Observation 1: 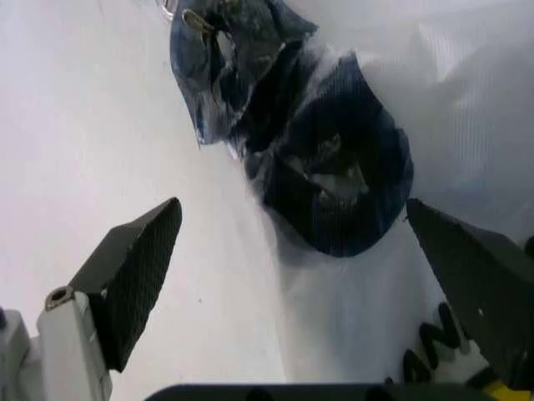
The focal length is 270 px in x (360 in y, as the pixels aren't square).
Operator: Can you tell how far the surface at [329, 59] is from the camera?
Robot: 11.6 cm
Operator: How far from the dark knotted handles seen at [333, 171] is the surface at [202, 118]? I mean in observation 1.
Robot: 6.4 cm
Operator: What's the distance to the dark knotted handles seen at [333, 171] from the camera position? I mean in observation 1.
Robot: 11.8 cm
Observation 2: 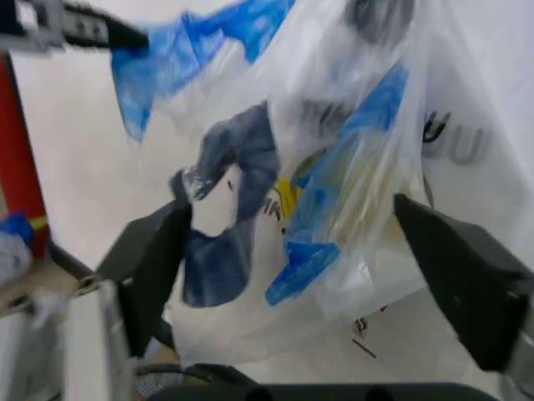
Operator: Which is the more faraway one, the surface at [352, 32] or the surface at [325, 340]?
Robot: the surface at [325, 340]
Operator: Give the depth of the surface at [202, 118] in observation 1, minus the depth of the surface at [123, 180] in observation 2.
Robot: -42.0 cm
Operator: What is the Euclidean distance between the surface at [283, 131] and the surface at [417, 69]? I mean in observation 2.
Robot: 15.0 cm
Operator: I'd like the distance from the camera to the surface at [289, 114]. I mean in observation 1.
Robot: 12.2 cm
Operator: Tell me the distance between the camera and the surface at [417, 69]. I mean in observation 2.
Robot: 26.3 cm
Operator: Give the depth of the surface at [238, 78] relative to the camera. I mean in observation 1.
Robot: 11.4 cm
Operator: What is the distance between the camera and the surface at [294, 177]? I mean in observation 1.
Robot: 12.4 cm
